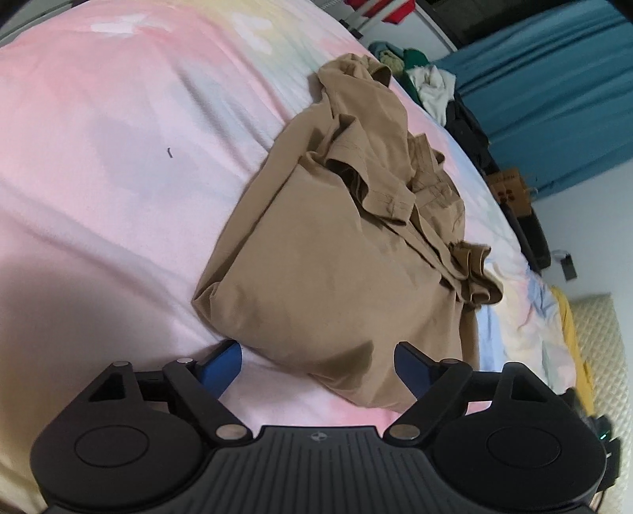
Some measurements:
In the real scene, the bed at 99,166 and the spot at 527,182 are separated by 2503 millimeters, point to point.
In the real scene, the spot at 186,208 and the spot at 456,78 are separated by 1849 millimeters, point to point.
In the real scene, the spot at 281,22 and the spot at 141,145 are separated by 332 millimeters, point to point.
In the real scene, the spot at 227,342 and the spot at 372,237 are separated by 144 millimeters, point to point.
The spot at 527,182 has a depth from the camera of 1798 millimeters.
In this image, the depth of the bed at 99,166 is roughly 123 millimeters.
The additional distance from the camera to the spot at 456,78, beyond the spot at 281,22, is 1017 millimeters.
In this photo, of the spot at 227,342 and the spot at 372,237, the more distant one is the spot at 372,237.
